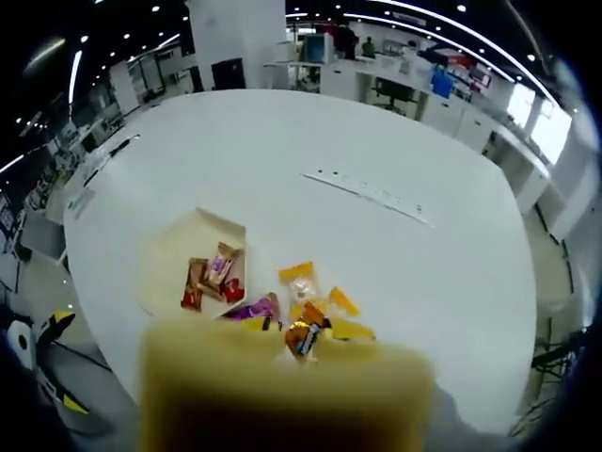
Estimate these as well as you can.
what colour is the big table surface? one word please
white
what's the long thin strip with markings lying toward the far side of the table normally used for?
it looks like a ruler, which is normally used for measuring lengths and drawing straight lines.
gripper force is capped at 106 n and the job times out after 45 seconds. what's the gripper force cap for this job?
the gripper force is capped at 106 n.
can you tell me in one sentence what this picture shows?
a fisheye view from a gripper over a big table in an office-like room, with wrapped sweets lying next to and inside a shallow open box.
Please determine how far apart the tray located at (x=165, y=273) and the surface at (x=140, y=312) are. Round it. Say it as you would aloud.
nine centimetres
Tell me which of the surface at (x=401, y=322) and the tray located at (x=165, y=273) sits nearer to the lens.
the surface at (x=401, y=322)
